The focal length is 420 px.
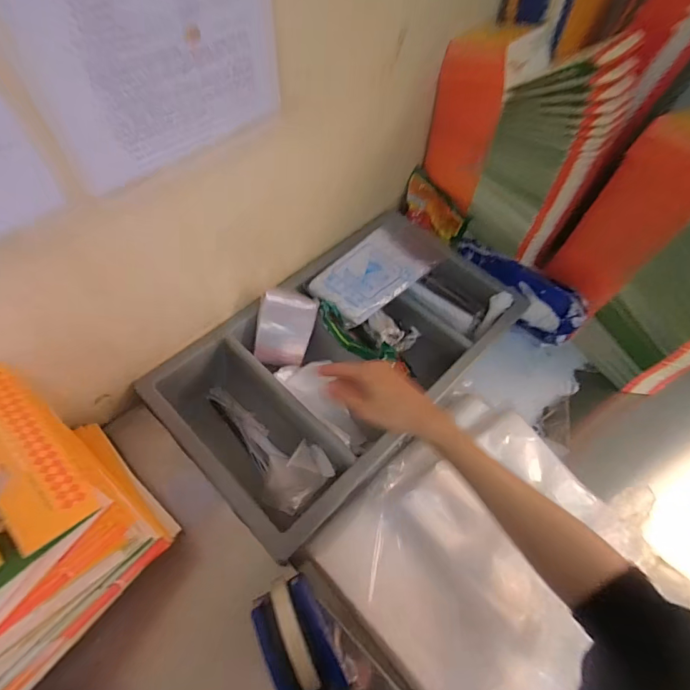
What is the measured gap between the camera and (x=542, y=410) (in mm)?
639

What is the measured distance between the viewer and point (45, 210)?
0.331 meters

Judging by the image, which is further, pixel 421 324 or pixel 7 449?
pixel 421 324

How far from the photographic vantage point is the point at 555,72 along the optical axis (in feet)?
1.678

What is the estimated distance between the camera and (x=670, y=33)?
0.505 meters

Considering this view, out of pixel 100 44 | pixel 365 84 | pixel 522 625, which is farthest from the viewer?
pixel 365 84

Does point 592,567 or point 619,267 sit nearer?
point 592,567

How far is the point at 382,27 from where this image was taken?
1.590 ft

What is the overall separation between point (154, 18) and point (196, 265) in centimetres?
24.2

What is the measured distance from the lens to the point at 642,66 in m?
0.535

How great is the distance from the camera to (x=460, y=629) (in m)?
0.465

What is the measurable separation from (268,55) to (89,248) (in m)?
0.245

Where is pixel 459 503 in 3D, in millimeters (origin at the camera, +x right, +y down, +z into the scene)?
(138, 191, 507)

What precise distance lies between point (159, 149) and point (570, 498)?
581 millimetres

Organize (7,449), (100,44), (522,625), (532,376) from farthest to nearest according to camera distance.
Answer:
(532,376), (522,625), (7,449), (100,44)

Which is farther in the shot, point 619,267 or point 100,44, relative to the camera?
point 619,267

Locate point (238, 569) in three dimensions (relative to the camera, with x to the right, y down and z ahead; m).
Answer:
(-0.202, 0.426, 0.804)

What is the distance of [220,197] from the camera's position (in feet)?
1.549

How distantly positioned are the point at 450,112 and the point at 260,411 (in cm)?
52.0

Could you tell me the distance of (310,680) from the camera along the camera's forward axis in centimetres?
33.7

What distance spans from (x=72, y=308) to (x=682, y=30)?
75.1 centimetres

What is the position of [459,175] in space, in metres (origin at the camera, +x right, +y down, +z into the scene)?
(0.189, -0.279, 0.694)

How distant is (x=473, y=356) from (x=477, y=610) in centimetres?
30.6
